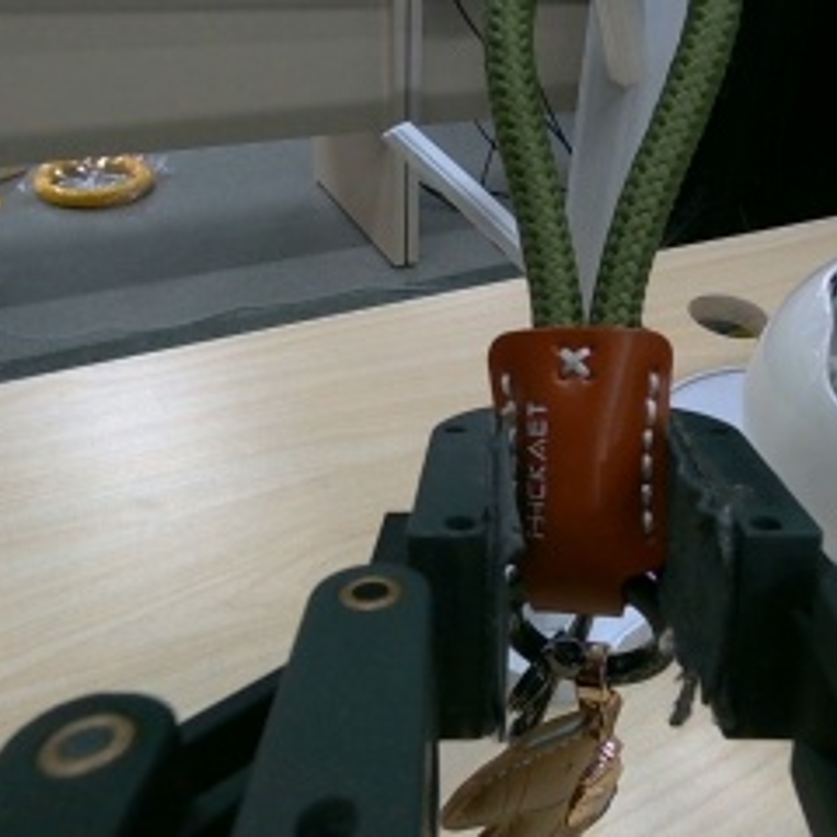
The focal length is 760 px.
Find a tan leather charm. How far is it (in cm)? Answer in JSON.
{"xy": [577, 378], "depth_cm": 9.5}
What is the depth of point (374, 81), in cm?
145.8
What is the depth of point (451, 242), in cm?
186.7
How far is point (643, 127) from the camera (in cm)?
14.4
